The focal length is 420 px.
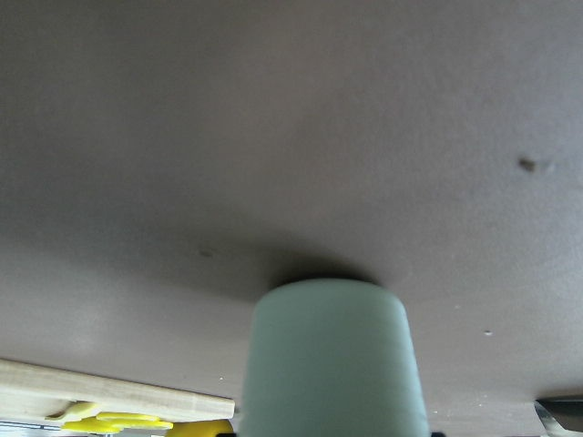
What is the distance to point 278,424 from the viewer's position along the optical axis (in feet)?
0.38

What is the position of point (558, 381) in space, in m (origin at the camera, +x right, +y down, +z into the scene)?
(0.193, 0.119, 0.304)

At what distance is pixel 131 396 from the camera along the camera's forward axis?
342 mm

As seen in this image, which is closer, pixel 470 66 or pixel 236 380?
pixel 470 66

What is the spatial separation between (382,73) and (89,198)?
0.266ft

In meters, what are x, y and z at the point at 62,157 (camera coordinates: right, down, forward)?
(-0.053, -0.014, 0.096)

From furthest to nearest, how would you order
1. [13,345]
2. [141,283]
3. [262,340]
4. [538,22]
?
[13,345] → [141,283] → [262,340] → [538,22]

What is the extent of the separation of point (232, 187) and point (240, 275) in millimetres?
55

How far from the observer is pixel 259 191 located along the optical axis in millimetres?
106

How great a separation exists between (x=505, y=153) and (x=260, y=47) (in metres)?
0.06

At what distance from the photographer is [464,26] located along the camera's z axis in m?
0.07

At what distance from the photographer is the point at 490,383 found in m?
0.32

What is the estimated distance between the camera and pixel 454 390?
34.4 cm

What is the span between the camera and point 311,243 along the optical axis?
129mm

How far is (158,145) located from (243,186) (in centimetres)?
2.3

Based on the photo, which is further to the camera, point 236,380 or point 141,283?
point 236,380

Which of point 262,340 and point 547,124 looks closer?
point 547,124

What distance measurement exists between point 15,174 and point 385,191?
0.09 m

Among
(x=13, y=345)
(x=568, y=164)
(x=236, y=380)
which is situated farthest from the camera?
(x=236, y=380)

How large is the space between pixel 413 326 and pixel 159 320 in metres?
0.12

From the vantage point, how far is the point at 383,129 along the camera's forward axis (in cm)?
8.6

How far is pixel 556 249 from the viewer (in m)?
0.13

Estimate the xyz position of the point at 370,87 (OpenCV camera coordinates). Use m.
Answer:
(0.014, -0.023, 0.076)
